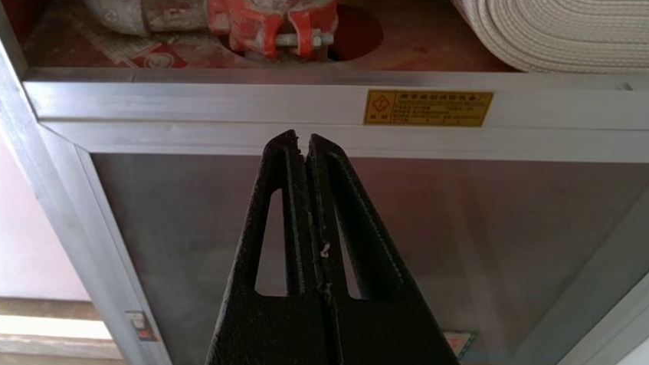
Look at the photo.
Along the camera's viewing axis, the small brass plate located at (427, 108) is 37.7 cm out.
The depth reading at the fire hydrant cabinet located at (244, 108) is 37.4 cm.
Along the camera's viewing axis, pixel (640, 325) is 61.8 cm out.
